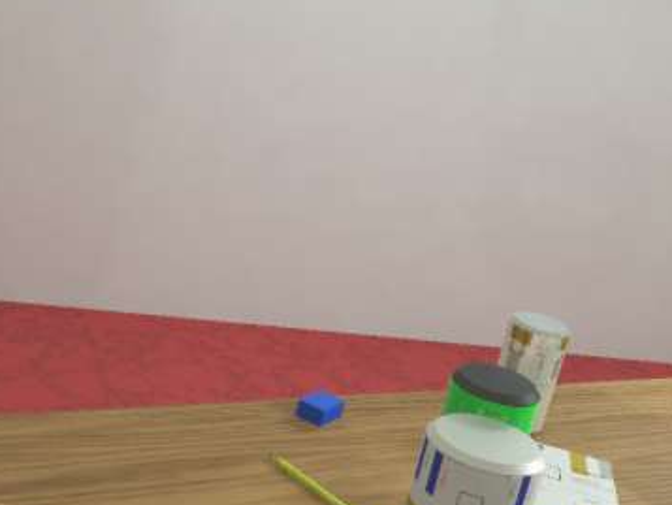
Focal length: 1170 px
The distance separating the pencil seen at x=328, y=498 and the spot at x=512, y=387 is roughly 15.7 in.
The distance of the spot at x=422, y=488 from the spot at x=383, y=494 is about 18.3 in.
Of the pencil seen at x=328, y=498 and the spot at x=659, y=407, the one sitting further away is the spot at x=659, y=407.
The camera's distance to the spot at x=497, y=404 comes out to 25.9 in.
